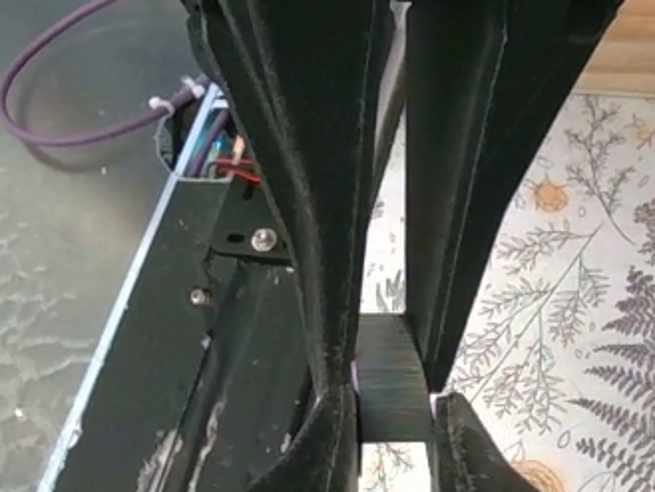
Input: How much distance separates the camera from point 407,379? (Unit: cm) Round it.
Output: Relative to the camera, point 407,379 sits at a depth of 14 cm.
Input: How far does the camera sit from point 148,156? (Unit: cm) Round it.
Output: Point 148,156 has a depth from the camera of 57 cm.
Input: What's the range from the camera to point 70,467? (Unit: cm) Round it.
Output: Looking through the camera, point 70,467 is about 46 cm away.
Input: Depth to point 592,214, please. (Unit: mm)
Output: The depth of point 592,214 is 464 mm.
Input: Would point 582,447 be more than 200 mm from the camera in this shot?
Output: yes
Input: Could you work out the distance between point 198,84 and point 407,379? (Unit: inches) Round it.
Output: The straight-line distance between point 198,84 and point 407,379 is 19 in.
